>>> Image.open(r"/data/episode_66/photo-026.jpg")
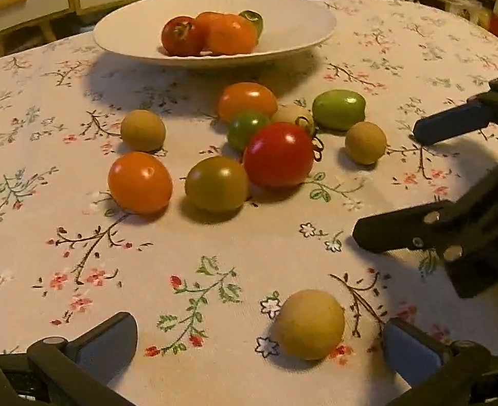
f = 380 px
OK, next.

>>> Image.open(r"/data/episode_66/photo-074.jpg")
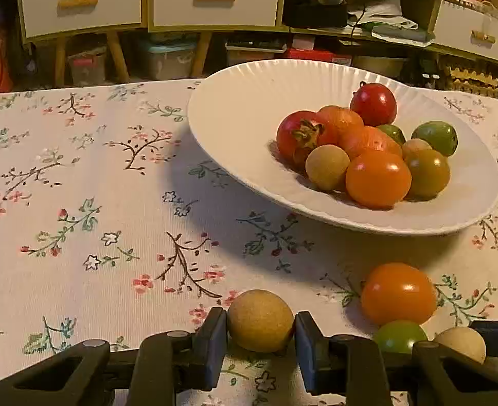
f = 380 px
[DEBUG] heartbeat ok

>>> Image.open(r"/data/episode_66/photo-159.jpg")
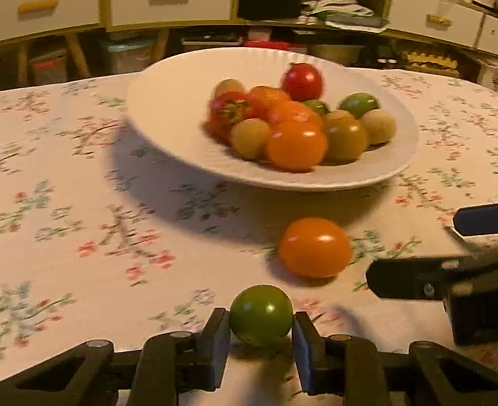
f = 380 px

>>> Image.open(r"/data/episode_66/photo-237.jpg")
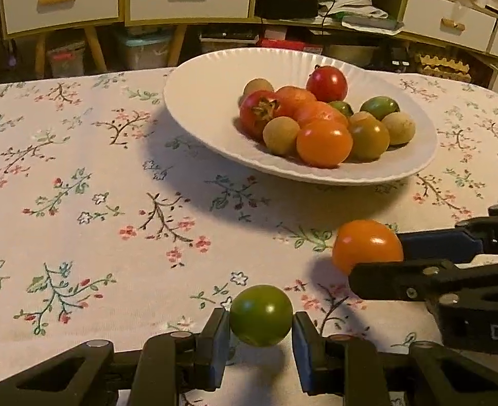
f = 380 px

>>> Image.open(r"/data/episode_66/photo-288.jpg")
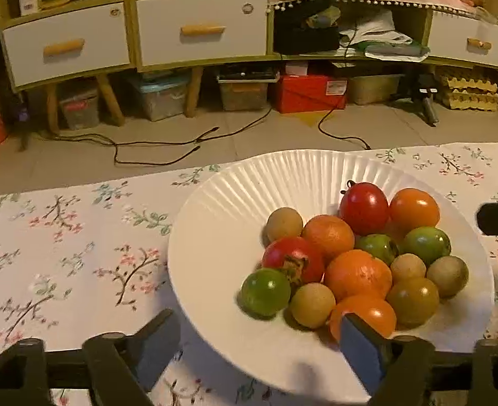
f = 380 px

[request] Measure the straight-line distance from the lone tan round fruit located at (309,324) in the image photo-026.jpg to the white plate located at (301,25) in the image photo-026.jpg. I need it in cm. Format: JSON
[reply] {"estimate_cm": 29.1}
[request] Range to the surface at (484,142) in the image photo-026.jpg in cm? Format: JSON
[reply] {"estimate_cm": 24.1}
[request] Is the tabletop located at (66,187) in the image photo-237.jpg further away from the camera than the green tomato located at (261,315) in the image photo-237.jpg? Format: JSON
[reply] {"estimate": true}
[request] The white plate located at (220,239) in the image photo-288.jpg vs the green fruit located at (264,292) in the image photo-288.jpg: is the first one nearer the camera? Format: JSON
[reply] {"estimate": false}
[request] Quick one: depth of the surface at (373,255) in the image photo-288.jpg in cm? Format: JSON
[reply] {"estimate_cm": 24.0}
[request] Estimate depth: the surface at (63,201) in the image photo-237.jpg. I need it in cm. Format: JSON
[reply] {"estimate_cm": 23.2}
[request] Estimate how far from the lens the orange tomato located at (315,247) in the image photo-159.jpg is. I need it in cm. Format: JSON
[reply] {"estimate_cm": 18.7}
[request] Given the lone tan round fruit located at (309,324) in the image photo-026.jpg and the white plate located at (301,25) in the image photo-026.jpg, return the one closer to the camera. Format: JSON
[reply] {"estimate": "lone tan round fruit"}
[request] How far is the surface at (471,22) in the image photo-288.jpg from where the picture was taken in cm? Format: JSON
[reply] {"estimate_cm": 107.5}
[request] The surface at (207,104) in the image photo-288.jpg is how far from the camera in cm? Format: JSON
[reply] {"estimate_cm": 122.6}
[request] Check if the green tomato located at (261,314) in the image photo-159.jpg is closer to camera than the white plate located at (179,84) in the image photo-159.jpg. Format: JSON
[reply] {"estimate": true}
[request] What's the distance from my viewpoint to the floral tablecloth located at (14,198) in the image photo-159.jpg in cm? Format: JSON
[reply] {"estimate_cm": 22.3}
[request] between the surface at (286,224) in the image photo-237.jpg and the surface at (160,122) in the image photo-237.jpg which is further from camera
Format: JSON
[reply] {"estimate": "surface at (160,122) in the image photo-237.jpg"}
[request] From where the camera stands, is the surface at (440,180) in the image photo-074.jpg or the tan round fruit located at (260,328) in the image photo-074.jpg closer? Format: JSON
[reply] {"estimate": "tan round fruit located at (260,328) in the image photo-074.jpg"}
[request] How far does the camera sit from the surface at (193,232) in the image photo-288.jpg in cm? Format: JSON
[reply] {"estimate_cm": 24.6}
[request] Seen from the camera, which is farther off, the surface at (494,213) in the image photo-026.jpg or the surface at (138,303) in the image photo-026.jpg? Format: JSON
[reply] {"estimate": "surface at (138,303) in the image photo-026.jpg"}
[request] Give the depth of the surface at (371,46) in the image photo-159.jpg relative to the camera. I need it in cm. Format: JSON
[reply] {"estimate_cm": 126.2}
